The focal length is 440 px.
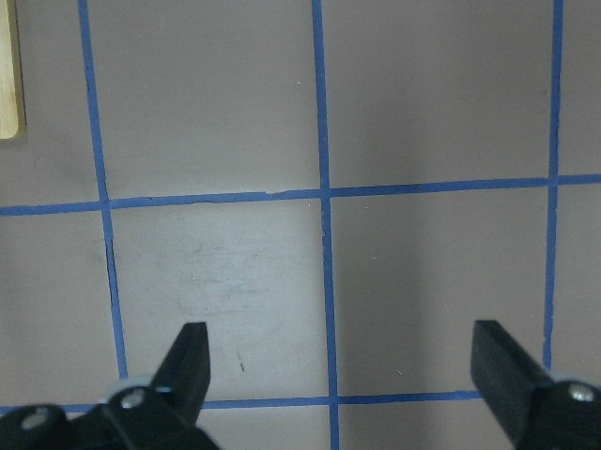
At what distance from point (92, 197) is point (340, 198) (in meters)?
0.27

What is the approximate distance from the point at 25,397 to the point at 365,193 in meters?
0.46

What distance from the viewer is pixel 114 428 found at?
0.294 feet

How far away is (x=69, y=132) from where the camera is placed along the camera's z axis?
461 mm

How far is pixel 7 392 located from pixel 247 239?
0.34 metres

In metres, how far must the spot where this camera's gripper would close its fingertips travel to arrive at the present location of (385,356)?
0.36

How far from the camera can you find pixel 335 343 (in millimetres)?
489

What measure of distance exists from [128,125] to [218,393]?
1.022 ft

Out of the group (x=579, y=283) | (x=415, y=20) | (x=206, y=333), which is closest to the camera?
(x=206, y=333)

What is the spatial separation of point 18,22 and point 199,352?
1.563 ft

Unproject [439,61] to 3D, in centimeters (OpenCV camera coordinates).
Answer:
(13.3, -16.3, 44.2)

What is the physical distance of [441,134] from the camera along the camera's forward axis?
45.3cm

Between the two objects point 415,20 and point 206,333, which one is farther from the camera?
point 415,20

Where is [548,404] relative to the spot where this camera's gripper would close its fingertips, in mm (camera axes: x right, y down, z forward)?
(41, 1, -63)

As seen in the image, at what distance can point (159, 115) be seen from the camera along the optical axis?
0.46 metres

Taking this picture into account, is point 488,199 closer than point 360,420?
Yes

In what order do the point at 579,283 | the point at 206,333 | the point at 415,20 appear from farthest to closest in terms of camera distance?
the point at 579,283, the point at 415,20, the point at 206,333

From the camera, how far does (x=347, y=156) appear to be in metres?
0.46

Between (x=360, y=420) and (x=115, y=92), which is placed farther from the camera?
(x=360, y=420)

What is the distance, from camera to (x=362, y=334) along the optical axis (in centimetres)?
48.6

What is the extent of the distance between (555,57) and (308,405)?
45.3 cm

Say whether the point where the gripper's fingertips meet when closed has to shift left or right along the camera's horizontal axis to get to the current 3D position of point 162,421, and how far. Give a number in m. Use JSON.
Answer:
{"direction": "left", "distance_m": 0.041}

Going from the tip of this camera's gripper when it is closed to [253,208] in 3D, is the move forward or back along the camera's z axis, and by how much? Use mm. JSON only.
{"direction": "forward", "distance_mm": 309}

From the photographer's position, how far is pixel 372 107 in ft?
1.48

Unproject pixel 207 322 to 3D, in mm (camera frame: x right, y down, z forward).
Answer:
(-112, 110, 488)

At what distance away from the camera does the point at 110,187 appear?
0.47 m

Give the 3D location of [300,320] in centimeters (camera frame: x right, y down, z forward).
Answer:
(-0.9, 10.7, 48.5)
